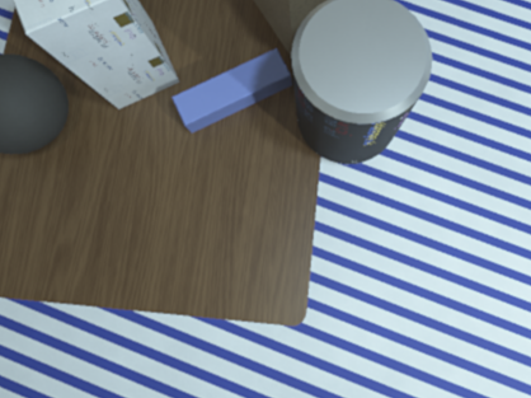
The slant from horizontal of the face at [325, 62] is 0 deg.
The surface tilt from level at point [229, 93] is 1 deg.
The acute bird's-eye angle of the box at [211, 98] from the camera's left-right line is 26 deg.
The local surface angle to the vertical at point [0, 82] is 69 deg.
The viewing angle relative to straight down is 9 deg.
